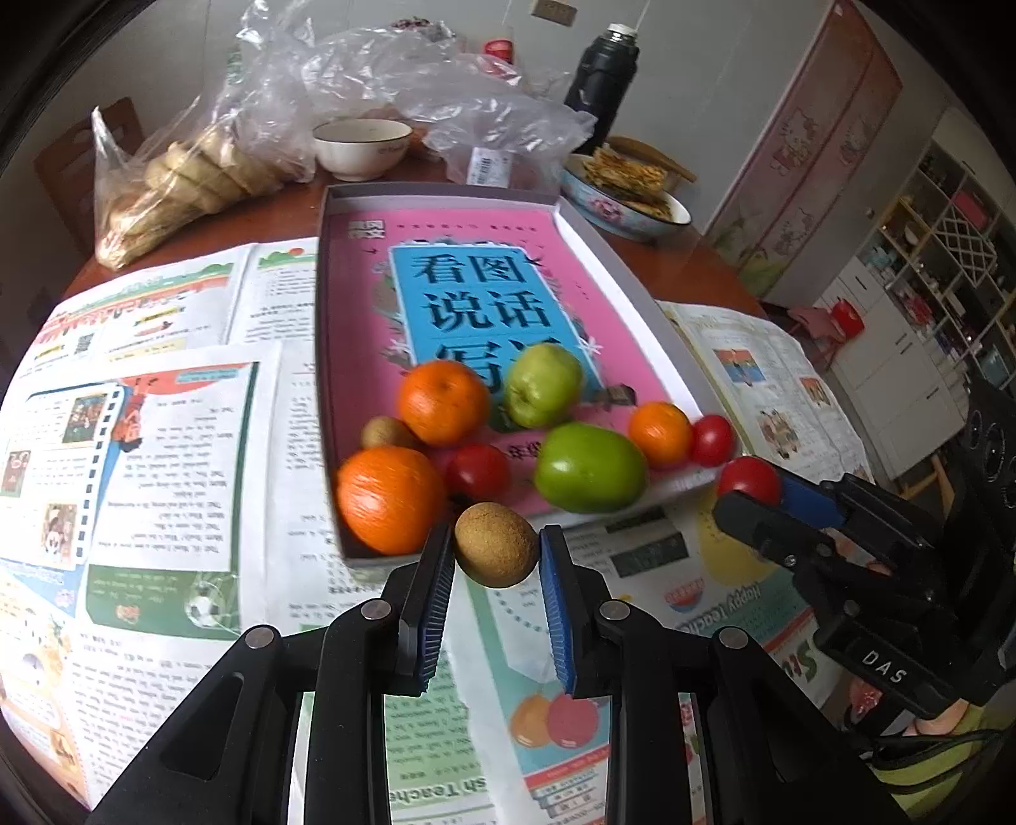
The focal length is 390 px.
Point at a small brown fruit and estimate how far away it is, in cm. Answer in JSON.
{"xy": [499, 548], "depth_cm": 11.1}
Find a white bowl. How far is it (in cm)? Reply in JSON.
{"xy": [357, 147], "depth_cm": 29.2}
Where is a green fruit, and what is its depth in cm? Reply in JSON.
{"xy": [590, 468], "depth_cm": 15.9}
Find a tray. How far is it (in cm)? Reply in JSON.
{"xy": [425, 270], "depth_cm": 26.4}
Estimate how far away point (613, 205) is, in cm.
35.6
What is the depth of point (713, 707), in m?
0.06
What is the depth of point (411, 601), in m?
0.09
